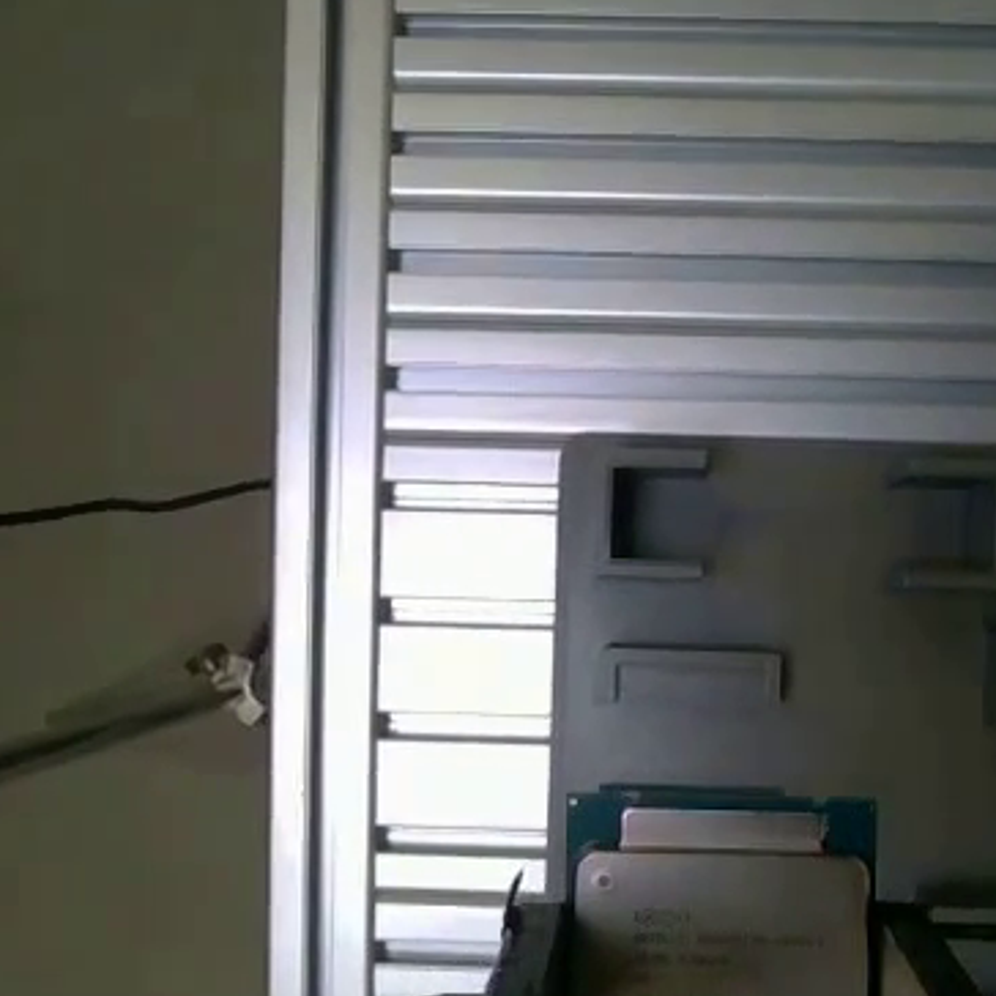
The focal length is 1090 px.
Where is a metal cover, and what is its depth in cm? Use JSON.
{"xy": [721, 967], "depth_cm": 15.6}
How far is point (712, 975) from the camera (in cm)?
15.6
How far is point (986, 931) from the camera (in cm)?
34.4
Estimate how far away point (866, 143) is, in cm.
36.3
